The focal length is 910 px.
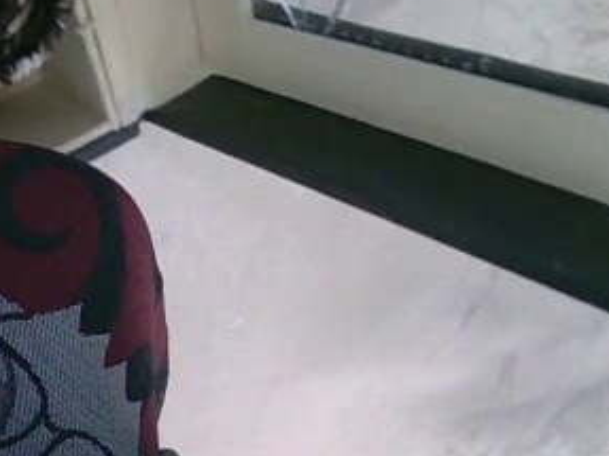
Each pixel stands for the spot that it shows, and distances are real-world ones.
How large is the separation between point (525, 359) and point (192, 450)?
22.1cm

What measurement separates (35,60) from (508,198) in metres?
0.10

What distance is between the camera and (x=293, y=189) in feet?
1.21

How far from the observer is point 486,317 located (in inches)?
19.42

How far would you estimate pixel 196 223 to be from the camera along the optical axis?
0.34 m

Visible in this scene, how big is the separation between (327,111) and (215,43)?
40 mm

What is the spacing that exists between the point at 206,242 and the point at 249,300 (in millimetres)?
39

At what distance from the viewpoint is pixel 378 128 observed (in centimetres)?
22.5

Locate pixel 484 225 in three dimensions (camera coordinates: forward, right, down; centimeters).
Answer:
(19.5, 3.4, 0.0)

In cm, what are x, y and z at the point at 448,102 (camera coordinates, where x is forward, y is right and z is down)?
(20.8, 2.9, -2.6)

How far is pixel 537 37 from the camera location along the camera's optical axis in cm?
42.5

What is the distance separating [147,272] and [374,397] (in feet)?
1.18

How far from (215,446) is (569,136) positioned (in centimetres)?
25.5

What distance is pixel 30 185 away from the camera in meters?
0.11

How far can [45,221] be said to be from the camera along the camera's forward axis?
0.11 metres

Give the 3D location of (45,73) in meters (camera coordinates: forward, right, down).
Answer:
(0.254, -0.073, -0.044)

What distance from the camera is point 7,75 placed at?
19.8cm

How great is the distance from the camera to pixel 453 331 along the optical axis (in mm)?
481
